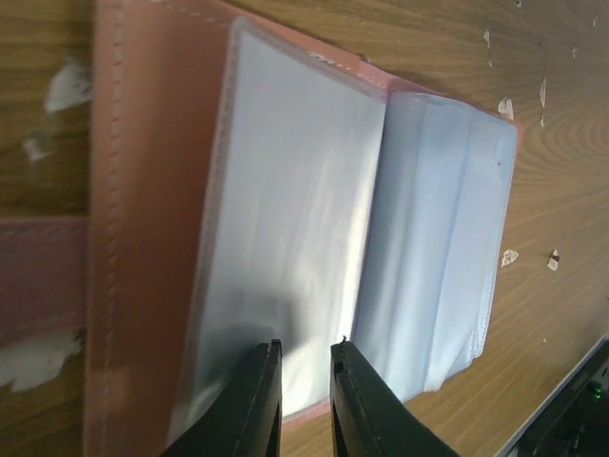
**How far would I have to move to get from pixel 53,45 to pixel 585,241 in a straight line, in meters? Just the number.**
0.318

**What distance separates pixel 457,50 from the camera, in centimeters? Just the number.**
12.6

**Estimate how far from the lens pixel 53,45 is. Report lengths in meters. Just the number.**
0.061

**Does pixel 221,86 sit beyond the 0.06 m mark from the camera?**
yes

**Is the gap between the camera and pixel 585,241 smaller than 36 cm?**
yes

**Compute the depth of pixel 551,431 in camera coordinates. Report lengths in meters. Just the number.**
0.281

